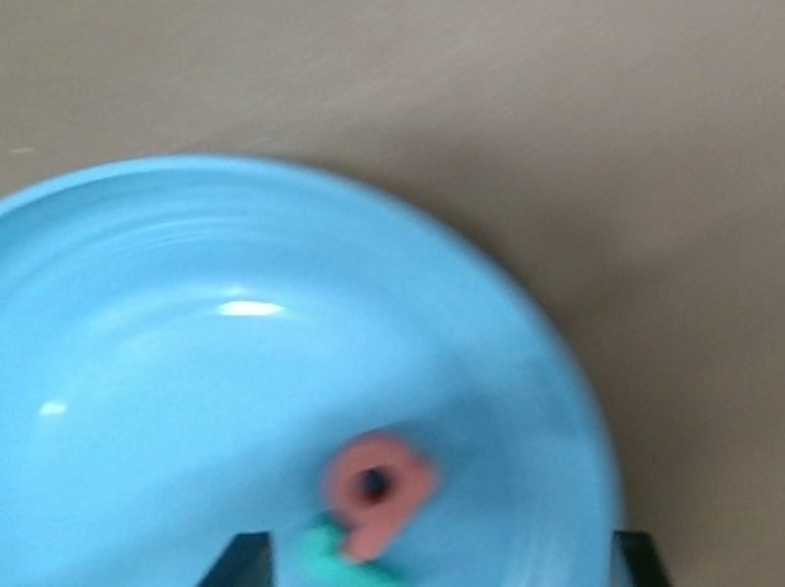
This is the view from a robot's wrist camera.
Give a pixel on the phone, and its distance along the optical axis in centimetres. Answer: Not visible.
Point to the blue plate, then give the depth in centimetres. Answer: (91, 385), 20.3 centimetres
